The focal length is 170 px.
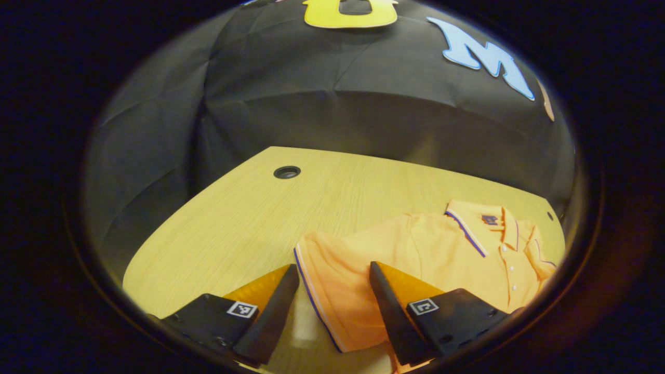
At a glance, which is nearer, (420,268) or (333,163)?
(420,268)

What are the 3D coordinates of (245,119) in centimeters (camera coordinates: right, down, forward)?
(-31.0, -29.0, 48.1)

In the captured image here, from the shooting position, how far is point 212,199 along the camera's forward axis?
0.806ft

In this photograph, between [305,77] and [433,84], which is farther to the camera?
[305,77]

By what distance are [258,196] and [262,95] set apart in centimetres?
40.8

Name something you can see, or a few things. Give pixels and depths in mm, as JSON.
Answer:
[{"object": "orange polo shirt", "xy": [415, 254], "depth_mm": 161}, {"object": "bench", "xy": [249, 217], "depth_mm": 215}]

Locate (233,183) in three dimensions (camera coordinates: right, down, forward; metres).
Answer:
(-0.204, -0.019, 0.296)

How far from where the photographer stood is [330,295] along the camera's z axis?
0.390 feet

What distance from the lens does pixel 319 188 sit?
0.28 m

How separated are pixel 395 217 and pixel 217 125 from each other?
73.7 centimetres

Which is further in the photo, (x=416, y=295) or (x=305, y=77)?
(x=305, y=77)

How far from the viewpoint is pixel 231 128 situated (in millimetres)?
515

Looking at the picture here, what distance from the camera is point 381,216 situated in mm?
223

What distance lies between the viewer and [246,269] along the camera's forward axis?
142mm

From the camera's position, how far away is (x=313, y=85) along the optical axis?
372 millimetres

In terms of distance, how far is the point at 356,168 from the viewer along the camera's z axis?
1.151 feet

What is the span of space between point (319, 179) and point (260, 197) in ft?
0.37

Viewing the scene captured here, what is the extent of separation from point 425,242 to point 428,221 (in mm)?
45
